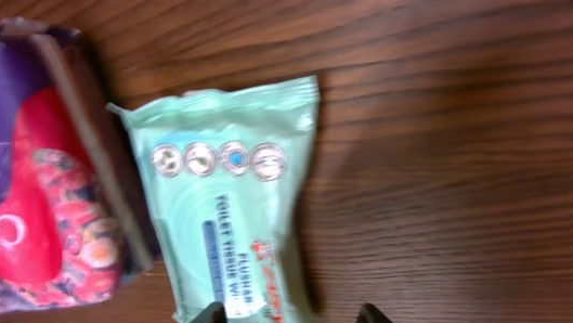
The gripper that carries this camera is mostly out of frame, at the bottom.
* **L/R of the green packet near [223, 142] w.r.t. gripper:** Left
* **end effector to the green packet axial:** 5.7 cm
